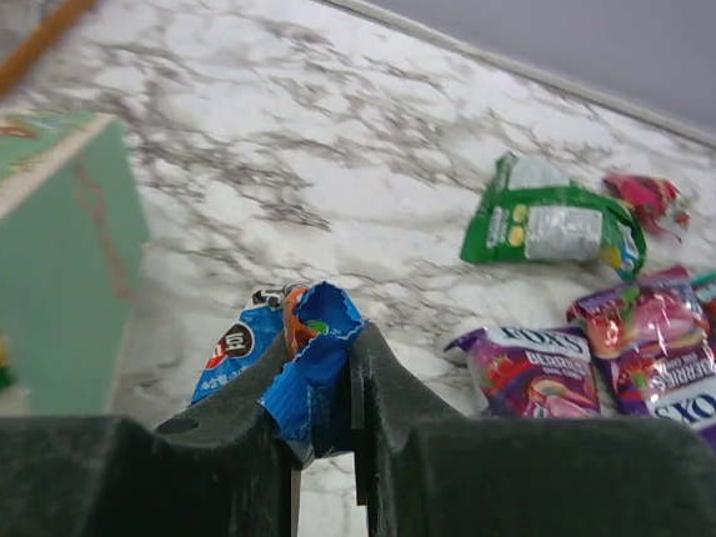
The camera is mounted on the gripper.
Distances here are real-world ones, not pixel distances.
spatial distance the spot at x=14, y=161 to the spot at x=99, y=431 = 24.1 cm.
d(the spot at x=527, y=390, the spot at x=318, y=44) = 47.1 cm.
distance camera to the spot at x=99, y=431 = 3.4 cm.
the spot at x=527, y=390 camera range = 32.9 cm.
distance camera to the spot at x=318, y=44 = 59.5 cm.
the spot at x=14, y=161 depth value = 22.1 cm.
